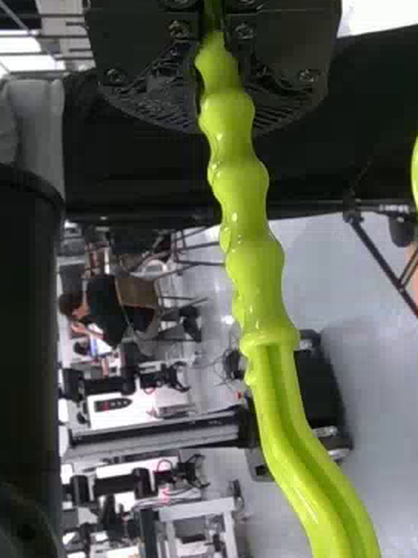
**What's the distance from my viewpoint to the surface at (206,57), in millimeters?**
approximately 163 millimeters

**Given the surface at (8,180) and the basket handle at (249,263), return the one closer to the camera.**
the basket handle at (249,263)

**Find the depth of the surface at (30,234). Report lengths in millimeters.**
approximately 304 millimeters

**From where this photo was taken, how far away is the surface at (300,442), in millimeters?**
approximately 139 millimeters

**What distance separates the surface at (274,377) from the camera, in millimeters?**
approximately 142 millimeters

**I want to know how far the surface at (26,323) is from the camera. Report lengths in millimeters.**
approximately 286 millimeters

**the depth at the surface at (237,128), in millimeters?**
approximately 157 millimeters

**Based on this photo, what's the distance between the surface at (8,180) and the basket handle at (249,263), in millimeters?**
approximately 200 millimeters

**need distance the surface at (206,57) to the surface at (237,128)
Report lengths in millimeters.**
approximately 22 millimeters

